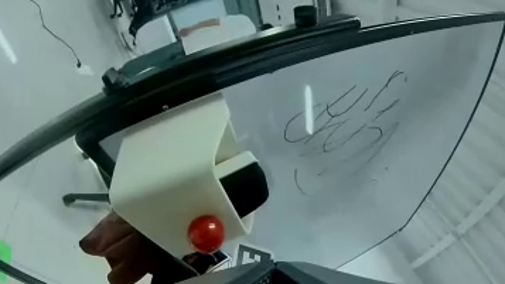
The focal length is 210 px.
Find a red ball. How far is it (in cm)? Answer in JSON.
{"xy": [202, 232], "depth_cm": 16.0}
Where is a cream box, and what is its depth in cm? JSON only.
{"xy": [177, 170], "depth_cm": 14.4}
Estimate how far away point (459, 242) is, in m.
2.016
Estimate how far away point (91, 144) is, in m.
0.179
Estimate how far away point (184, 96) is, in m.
0.193
